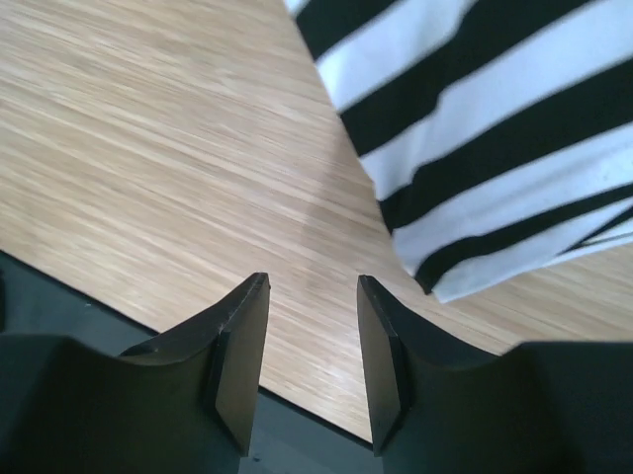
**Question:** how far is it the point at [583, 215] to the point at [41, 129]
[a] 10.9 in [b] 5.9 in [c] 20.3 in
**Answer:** a

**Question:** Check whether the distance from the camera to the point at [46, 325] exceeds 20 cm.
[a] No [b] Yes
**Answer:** b

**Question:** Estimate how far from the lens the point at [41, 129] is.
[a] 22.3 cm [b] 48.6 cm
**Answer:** a

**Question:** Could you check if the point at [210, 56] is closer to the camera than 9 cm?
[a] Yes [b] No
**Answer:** b

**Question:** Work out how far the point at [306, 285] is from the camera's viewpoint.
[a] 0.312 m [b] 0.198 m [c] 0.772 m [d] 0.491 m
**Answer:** b

